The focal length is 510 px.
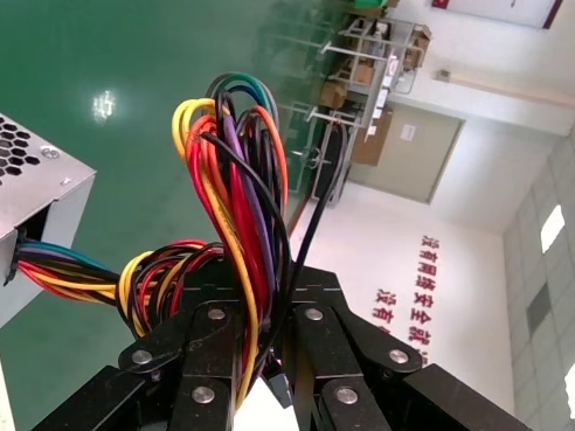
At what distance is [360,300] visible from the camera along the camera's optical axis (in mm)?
6581

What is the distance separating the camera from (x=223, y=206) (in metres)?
0.129

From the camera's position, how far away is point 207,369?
94 millimetres

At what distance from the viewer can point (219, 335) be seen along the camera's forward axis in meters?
0.107

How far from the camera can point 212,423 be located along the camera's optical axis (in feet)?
0.265

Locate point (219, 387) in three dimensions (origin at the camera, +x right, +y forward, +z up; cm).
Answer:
(-1.2, 9.0, -3.1)

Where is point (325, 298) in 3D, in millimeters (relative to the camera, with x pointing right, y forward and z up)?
(9, 126, -20)

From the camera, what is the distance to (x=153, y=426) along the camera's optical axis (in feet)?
0.317

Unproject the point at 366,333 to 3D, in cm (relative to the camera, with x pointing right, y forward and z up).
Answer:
(1.7, 11.1, -2.5)

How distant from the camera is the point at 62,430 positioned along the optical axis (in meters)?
0.077

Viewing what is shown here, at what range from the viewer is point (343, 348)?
10.4cm

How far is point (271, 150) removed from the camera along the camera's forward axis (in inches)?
5.32
